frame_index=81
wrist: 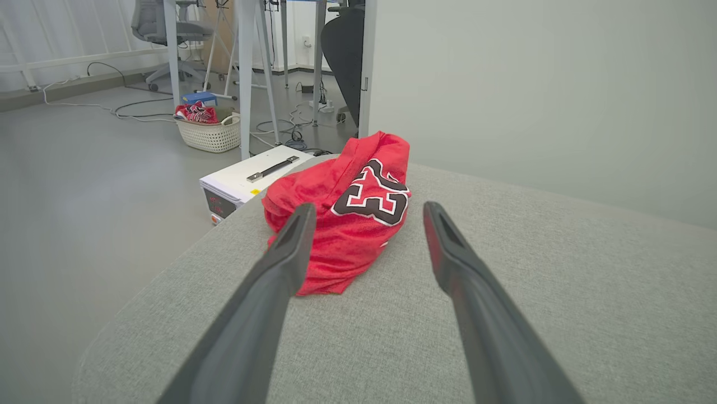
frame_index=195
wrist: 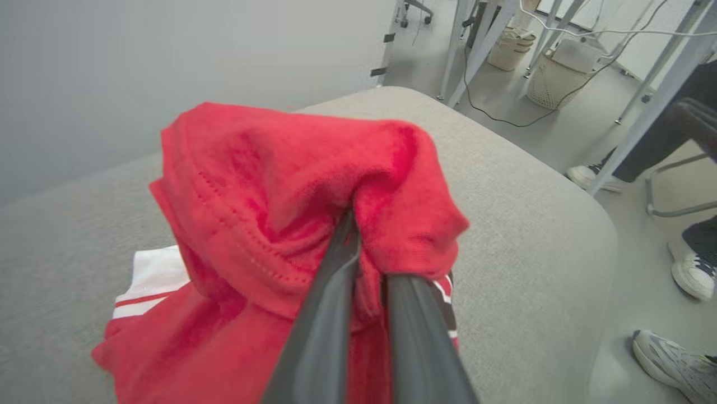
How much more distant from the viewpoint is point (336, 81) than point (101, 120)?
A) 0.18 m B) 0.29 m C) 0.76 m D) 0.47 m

B

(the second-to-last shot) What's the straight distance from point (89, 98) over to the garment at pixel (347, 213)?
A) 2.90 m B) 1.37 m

A

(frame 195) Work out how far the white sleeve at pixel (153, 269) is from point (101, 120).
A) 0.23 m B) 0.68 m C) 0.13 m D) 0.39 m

D

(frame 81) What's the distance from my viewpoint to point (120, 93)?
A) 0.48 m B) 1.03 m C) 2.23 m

C

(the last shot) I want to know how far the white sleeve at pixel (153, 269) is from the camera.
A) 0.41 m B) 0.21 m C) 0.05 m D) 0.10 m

B

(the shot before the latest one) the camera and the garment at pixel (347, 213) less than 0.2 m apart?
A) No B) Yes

A

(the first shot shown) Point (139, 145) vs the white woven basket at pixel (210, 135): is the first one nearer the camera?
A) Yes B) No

B

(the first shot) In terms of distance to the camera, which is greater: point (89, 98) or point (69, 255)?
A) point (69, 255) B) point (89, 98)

B

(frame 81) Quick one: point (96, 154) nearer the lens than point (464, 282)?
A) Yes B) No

B

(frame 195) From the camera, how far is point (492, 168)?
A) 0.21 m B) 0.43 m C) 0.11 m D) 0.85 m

B

